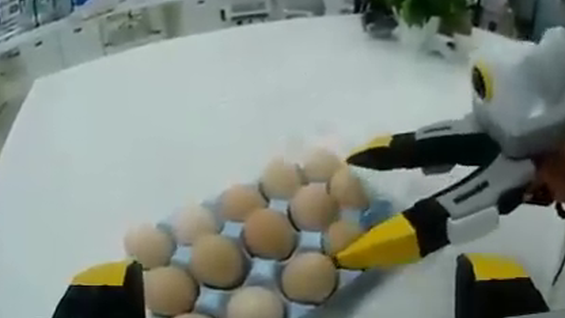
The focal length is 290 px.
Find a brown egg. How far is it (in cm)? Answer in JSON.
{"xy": [266, 234], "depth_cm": 22.0}
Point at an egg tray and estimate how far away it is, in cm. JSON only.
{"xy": [264, 272], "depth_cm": 20.0}
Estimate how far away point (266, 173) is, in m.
0.283
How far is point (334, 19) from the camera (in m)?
1.277
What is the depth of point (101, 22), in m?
2.007
